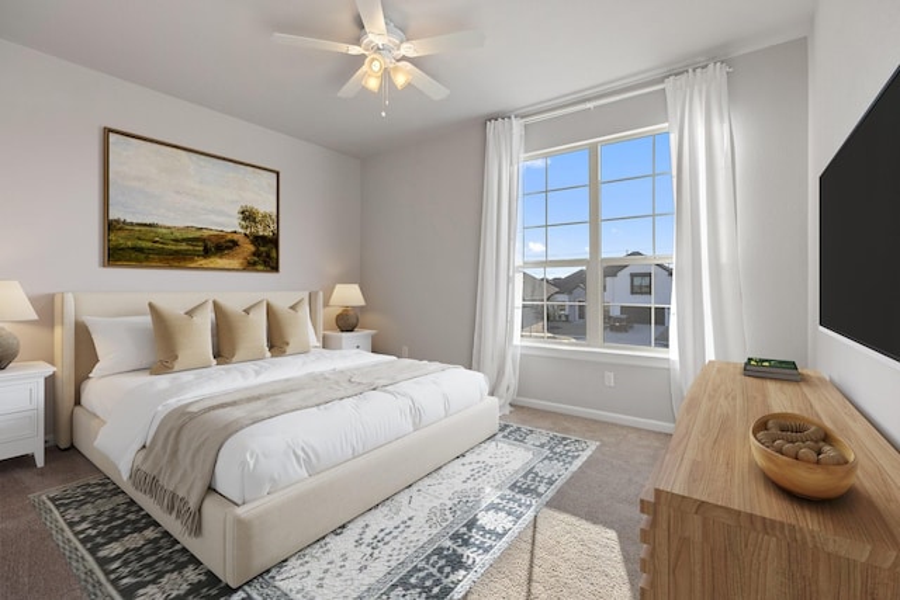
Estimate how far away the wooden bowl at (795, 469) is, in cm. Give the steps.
Opposite edges: (750, 428), (855, 480)
Physical span ≈ 23.6 cm
Span in the image = √((855 − 750)² + (480 − 428)²) = 117 px
Focal length ≈ 410 px
Depth = focal length × physical span / span in the image = 410 × 23.6 / 117 = 82.7 cm
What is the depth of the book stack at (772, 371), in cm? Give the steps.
Opposite edges: (743, 367), (799, 371)
Physical span ≈ 28.3 cm
Span in the image = √((799 − 743)² + (371 − 367)²) = 56 px
Depth = focal length × physical span / span in the image = 410 × 28.3 / 56 = 207.2 cm
